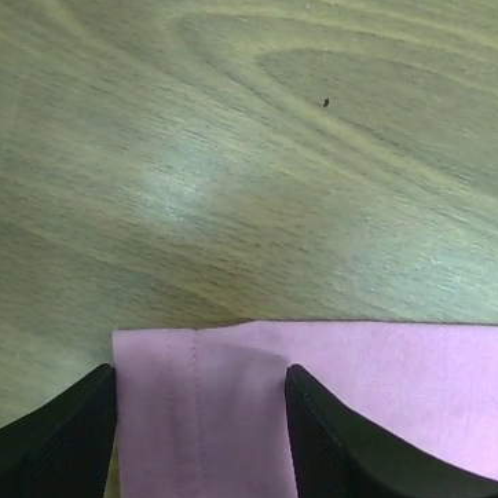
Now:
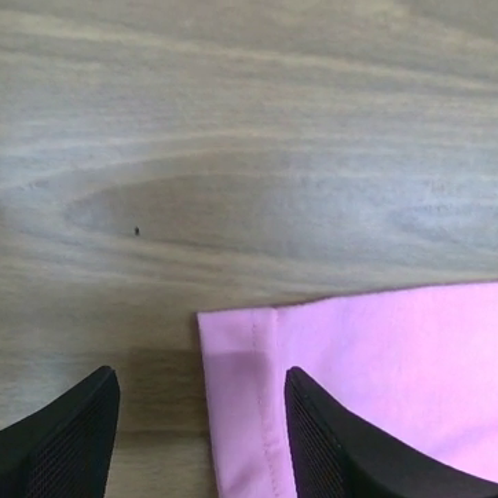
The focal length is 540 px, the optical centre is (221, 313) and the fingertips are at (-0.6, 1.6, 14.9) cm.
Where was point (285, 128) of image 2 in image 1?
out of view
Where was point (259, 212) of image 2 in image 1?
[460, 126]
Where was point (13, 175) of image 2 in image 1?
[221, 1]
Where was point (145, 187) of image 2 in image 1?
[349, 59]
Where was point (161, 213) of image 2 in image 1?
[357, 92]
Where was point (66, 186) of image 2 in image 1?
[271, 31]
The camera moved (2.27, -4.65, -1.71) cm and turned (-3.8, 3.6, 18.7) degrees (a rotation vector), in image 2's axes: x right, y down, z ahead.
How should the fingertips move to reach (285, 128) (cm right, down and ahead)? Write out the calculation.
Match in image 1: out of view, so can't triangulate
Depth by eye: about 15.7 cm
Right of the camera = (x - centre x) * depth / focal length = (285 - 221) * 15.7 / 540 = 1.9 cm
Down from the camera = (y - centre y) * depth / focal length = (128 - 313) * 15.7 / 540 = -5.4 cm
Offset = (right, down, depth) - fingertips = (1.9, -5.4, 15.7) - (-0.6, 1.6, 14.9) = (2.5, -7.0, 0.8) cm
Between the fingers? no
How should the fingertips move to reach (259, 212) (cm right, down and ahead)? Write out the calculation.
Match in image 1: (460, 126)
Lens distortion: small
Without the rotation = (460, 126) rotated by (3.8, -3.6, -18.7) degrees = (349, 27)
Parallax in y = 27 - 212 = -185 px
Pixels from centre = 27 - 313 = -286 px
Depth = (focal length * move down - pixels from centre * move ahead) / parallax = (540 * (-4.65) - (-286) * (-1.71)) / (-185) = (-2511 - 489.06) / (-185) = -3000.06 / (-185) = 16.2 cm
Right of the camera = (x - centre x) * depth / focal length = (259 - 221) * 16.2 / 540 = 1.1 cm
Down from the camera = (y - centre y) * depth / focal length = (212 - 313) * 16.2 / 540 = -3.0 cm
Offset = (right, down, depth) - fingertips = (1.1, -3.0, 16.2) - (-0.6, 1.6, 14.9) = (1.7, -4.6, 1.3) cm
Between the fingers? no
